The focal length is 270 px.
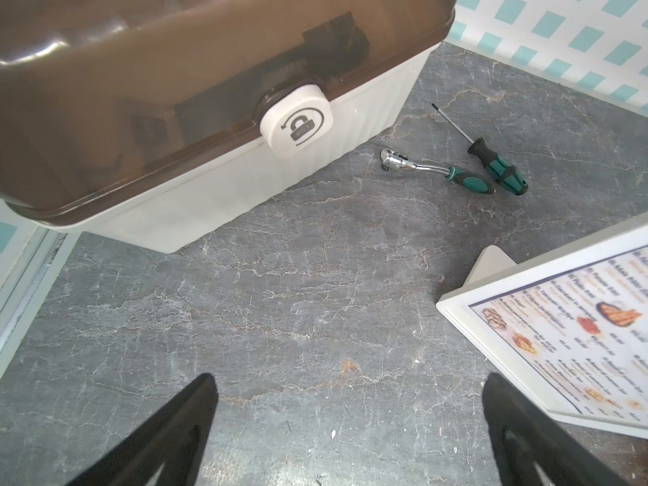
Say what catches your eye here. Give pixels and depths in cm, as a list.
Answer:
- screwdriver (495, 161): 32.5 cm
- ratchet (431, 168): 32.2 cm

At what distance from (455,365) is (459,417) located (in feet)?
0.157

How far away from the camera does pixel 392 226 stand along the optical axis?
0.320m

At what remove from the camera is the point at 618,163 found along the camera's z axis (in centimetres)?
36.1

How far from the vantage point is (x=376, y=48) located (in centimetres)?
18.3

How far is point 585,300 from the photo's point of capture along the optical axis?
175mm

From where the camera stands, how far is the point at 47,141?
12.7cm

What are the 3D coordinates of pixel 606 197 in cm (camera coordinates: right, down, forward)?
(39.9, -6.0, 34.7)

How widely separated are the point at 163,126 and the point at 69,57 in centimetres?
4.3

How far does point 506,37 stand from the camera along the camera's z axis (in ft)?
1.292

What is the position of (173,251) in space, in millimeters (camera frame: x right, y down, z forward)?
(-152, 7, 292)

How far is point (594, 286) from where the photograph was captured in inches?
6.51

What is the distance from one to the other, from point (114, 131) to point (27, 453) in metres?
0.292

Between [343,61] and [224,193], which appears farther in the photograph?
[224,193]

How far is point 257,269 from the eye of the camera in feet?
0.991

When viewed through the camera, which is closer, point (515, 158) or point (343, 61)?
point (343, 61)

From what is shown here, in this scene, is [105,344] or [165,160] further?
[105,344]

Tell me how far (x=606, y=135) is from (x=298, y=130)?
488mm
